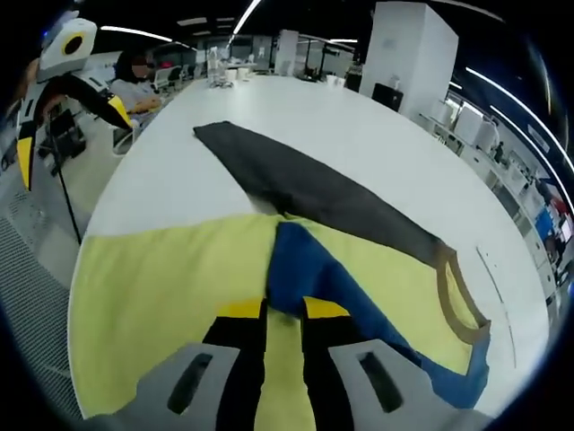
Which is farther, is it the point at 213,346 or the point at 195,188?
the point at 195,188

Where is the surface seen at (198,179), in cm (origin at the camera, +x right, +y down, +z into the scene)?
(-10.9, -4.8, 22.5)

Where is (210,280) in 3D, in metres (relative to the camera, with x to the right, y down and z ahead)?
(-0.058, 0.051, 0.137)

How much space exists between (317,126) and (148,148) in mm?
364

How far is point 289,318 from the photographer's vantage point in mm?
125

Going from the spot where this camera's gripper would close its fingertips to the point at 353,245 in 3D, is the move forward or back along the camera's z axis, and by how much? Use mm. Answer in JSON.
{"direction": "forward", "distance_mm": 47}

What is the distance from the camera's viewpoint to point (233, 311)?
0.090 m

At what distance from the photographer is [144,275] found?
0.419 ft

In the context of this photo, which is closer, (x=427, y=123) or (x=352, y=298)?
(x=352, y=298)

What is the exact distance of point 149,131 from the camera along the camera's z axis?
34.0 centimetres

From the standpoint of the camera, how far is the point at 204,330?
10.9cm

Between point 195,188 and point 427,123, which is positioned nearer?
point 195,188

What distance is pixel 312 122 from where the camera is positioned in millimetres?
411

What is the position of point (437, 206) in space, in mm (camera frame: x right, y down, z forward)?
(268, -18, 250)

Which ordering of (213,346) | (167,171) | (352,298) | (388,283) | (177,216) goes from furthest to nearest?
(167,171), (177,216), (388,283), (352,298), (213,346)

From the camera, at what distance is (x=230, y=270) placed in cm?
14.5

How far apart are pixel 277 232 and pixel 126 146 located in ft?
4.199

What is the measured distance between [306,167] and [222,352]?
0.798ft

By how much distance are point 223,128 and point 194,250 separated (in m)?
0.280

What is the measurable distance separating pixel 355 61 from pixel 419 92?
4.701 feet

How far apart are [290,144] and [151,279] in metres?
0.286

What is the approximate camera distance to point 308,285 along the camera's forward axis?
0.448 ft

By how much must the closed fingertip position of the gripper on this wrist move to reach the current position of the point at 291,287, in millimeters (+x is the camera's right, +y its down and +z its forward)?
(-5, -2, 7)

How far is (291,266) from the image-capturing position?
0.147 m

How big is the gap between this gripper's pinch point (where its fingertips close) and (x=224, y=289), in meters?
0.057

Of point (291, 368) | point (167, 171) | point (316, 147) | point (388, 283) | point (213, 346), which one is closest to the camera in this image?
point (213, 346)

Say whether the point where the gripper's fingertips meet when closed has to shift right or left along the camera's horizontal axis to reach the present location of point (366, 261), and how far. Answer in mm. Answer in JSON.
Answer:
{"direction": "right", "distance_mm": 67}
